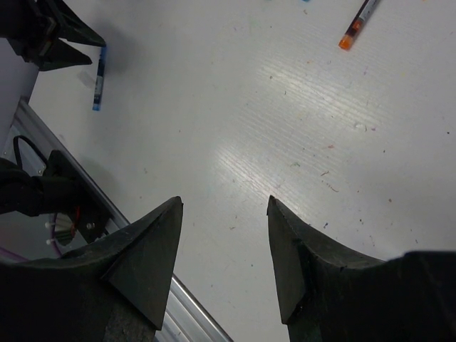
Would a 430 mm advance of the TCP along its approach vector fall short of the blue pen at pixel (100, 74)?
No.
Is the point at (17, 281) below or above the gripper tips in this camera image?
Below.
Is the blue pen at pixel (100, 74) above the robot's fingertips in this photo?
Yes.
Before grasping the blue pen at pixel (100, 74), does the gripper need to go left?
Yes.
